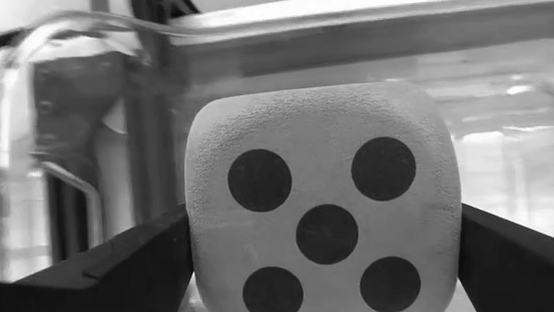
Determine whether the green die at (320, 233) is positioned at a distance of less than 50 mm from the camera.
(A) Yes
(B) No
(B)
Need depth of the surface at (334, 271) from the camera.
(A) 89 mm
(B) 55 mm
(A)
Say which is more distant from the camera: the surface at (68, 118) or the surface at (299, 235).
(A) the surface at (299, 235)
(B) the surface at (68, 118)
(B)
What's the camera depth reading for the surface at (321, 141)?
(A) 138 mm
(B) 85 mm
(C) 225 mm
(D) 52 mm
(B)
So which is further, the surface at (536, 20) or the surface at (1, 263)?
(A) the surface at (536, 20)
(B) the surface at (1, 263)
(B)
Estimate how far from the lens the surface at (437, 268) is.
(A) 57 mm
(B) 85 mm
(B)
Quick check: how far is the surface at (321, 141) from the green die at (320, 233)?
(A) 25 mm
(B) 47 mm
(A)
